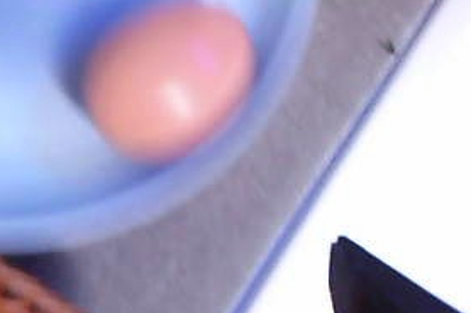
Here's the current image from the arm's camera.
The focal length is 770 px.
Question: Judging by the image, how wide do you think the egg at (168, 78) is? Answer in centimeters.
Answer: 5.6 cm

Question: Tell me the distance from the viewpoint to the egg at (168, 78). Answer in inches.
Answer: 8.7 in

